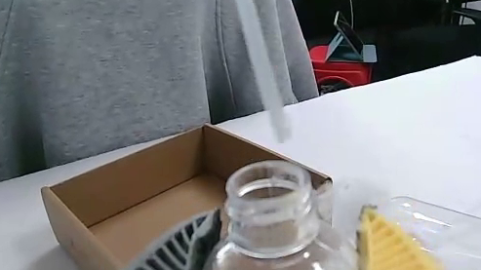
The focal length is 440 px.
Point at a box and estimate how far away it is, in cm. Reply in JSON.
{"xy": [106, 212], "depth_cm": 36.3}
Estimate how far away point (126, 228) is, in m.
0.351
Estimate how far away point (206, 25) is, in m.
0.504
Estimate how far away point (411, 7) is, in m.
1.920
